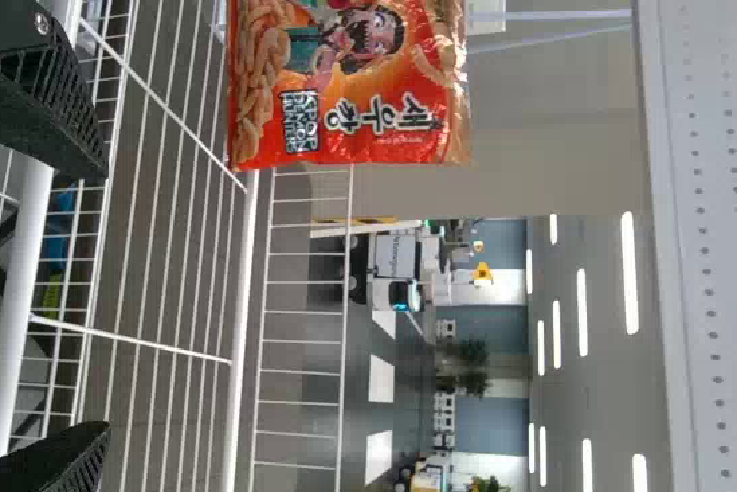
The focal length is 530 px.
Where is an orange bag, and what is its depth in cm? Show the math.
Pixel: (348, 73)
Endpoints: (229, 75), (464, 72)
Apparent size = √((464 − 229)² + (75 − 72)²) = 235 px
True size ≈ 19.9 cm
Depth = focal length × true size ÷ apparent size = 530 × 19.9 ÷ 235 = 44.9 cm
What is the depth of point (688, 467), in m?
0.37
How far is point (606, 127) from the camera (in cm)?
143.5
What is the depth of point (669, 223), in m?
0.41
